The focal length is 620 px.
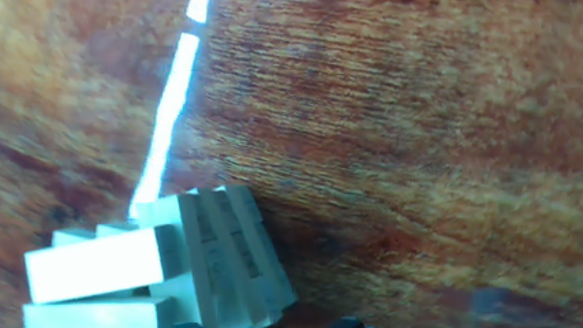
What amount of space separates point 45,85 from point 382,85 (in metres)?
0.24

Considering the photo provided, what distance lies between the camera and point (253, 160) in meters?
0.37

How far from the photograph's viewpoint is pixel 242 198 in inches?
14.07

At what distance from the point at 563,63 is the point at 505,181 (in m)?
0.06

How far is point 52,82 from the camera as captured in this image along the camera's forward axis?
43.0 centimetres

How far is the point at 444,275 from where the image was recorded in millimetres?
329

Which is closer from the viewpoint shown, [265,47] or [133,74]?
[265,47]

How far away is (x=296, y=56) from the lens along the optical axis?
359 millimetres

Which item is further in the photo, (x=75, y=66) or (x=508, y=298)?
(x=75, y=66)

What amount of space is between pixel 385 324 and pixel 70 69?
26.9cm

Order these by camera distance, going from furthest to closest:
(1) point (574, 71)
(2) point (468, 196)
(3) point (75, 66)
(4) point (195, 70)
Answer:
(3) point (75, 66), (4) point (195, 70), (2) point (468, 196), (1) point (574, 71)

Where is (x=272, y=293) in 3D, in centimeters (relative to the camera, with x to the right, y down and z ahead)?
(-1.0, 7.0, 33.6)

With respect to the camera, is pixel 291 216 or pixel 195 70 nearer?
pixel 291 216

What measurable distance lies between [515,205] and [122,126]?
0.25 m

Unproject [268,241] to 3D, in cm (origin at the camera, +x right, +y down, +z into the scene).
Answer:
(-1.4, 4.6, 36.4)

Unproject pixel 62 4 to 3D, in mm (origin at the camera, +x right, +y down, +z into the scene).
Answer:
(-160, -111, 427)

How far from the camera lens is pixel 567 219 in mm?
306

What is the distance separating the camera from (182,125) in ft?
1.28

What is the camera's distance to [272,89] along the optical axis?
1.198 ft

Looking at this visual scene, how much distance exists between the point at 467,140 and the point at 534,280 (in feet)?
0.25

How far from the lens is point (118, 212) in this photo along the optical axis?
40.9cm

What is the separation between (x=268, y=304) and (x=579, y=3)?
8.45 inches

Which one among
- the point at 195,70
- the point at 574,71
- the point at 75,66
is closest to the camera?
the point at 574,71
